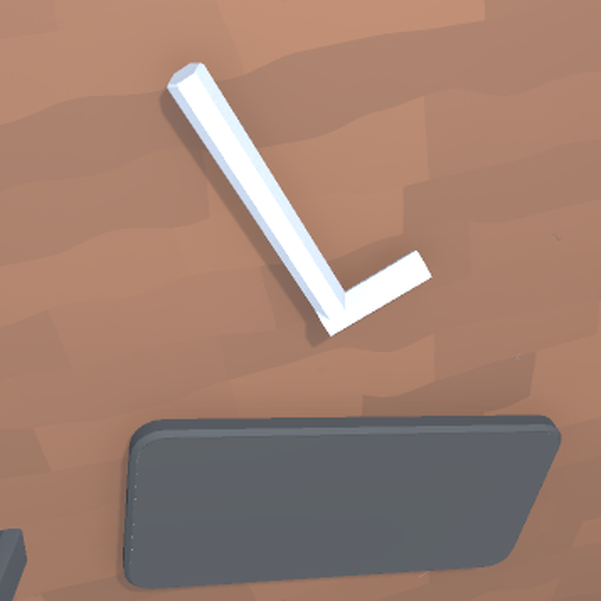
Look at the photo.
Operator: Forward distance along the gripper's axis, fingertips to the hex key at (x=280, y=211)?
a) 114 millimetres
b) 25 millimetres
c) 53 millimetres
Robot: a
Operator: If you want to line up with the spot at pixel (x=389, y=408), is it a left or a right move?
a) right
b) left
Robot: a
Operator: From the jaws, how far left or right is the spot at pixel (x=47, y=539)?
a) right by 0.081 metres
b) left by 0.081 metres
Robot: b
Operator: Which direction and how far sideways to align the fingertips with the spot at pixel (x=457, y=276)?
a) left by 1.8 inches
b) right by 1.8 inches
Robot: b
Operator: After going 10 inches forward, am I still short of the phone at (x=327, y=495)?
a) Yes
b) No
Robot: b
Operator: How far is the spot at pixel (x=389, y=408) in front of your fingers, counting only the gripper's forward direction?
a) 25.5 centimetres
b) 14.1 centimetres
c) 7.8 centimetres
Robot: b
